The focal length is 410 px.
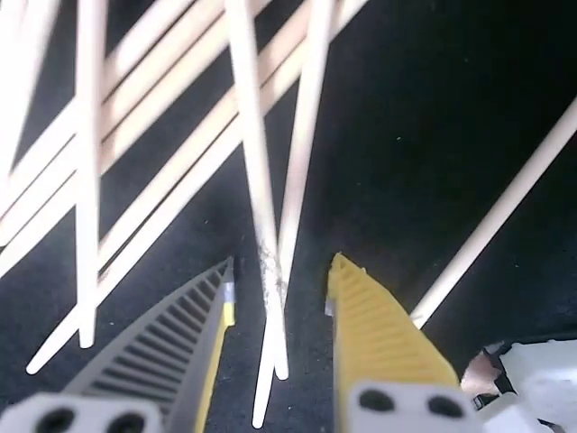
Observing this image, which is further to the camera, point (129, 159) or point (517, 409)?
point (517, 409)

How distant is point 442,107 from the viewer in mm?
124

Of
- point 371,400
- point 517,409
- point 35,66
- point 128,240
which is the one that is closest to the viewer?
point 371,400

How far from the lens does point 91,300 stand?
0.143 m

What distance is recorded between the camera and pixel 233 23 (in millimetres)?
106

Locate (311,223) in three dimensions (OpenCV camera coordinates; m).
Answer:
(0.011, 0.004, 0.139)

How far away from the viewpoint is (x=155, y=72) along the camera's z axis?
113 millimetres

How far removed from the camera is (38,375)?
0.160 meters

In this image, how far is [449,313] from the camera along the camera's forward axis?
0.162m

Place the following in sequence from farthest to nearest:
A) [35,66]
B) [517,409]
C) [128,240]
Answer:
1. [517,409]
2. [128,240]
3. [35,66]

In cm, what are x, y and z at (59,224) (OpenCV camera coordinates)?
(-7.0, 0.4, 13.1)

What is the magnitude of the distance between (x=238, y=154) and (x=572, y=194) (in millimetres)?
114

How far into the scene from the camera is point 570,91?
0.123m

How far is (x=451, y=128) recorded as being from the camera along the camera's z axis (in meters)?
0.127

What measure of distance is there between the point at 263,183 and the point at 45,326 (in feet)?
0.319

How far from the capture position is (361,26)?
0.368 ft

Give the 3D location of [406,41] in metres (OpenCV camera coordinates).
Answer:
(0.036, -0.047, 0.115)

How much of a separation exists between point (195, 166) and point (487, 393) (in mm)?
163

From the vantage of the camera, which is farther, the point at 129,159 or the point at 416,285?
the point at 416,285

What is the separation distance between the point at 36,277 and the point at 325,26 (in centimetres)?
12.2

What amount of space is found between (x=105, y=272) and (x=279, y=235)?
0.198 ft

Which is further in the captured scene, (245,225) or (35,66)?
(245,225)
